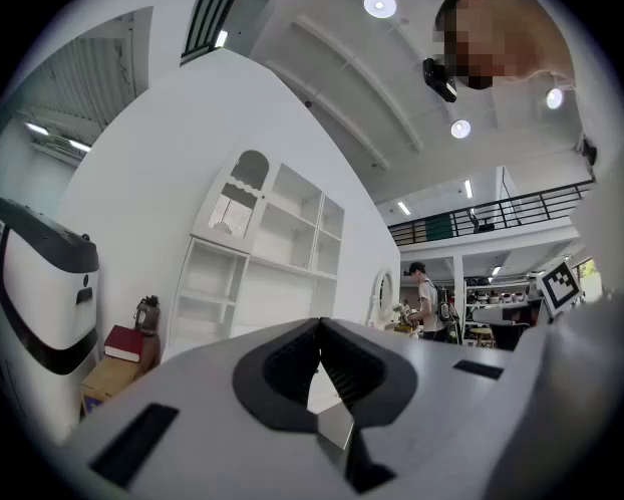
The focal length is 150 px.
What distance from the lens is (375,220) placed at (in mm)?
2171

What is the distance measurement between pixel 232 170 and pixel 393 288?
2571 mm

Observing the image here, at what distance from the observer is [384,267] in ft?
7.057

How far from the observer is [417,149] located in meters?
3.888

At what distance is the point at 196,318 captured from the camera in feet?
2.365

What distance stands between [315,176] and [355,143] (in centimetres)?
426.2

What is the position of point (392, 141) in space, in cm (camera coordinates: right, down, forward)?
(268.0, -363.6, 399.6)

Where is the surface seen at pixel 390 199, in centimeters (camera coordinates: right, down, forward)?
(272.3, -175.4, 471.2)

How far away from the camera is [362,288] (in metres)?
1.731

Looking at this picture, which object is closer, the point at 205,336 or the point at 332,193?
the point at 205,336

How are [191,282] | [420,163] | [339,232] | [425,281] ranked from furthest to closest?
[420,163], [425,281], [339,232], [191,282]

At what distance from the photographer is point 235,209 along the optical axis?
693 millimetres

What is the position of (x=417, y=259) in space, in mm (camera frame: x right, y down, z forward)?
(2959, 281, 3709)

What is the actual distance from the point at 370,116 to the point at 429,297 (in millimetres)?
5124

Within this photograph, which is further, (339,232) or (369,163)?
(369,163)

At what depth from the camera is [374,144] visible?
4.274 metres

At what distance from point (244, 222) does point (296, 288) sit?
71.2 cm

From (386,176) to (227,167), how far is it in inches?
224.02

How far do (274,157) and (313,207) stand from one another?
468 mm

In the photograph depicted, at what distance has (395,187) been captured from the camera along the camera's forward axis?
15.140 feet

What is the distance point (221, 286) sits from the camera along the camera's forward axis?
881mm

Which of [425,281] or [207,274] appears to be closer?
[207,274]

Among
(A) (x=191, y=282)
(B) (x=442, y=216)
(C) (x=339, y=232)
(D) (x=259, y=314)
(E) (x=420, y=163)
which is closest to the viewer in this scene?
(A) (x=191, y=282)
